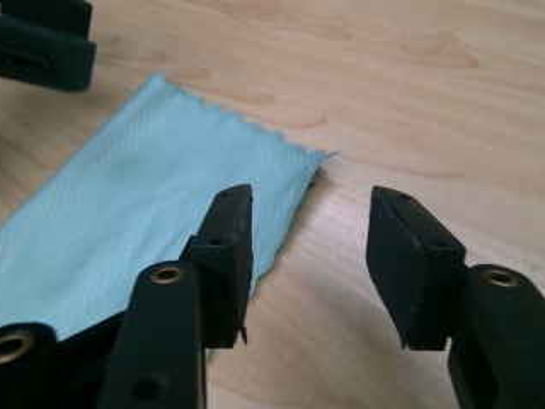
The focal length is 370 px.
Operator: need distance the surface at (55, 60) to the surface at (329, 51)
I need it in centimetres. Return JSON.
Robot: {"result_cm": 13.2}
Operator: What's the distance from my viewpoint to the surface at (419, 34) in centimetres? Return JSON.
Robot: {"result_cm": 19.1}
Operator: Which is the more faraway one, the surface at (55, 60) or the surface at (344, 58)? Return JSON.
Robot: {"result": "surface at (344, 58)"}
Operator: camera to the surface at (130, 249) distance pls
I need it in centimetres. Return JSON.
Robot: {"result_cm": 16.5}
